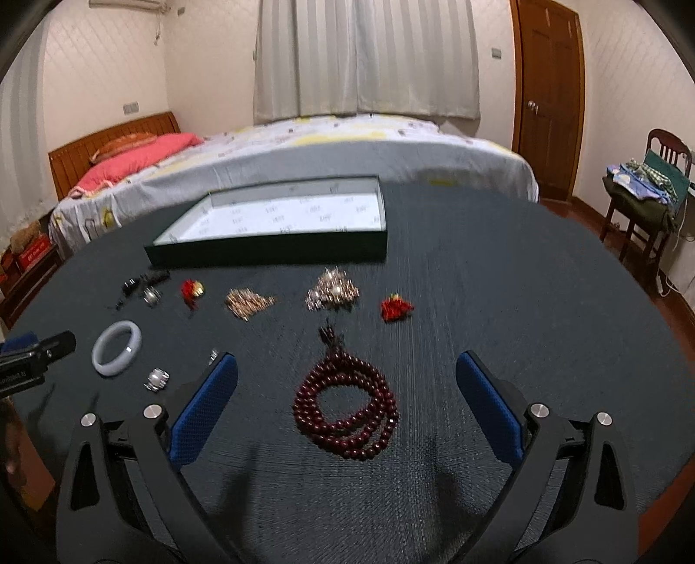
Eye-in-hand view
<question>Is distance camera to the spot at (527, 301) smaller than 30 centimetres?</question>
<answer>Yes.</answer>
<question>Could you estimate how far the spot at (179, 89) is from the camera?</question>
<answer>I'd estimate 152 centimetres.</answer>
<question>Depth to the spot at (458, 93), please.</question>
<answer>It's 146 centimetres away.</answer>
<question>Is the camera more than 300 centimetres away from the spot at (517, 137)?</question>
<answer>No.</answer>
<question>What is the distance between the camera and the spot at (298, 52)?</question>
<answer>135 centimetres.</answer>
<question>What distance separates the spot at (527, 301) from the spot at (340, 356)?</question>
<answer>About 19 centimetres apart.</answer>
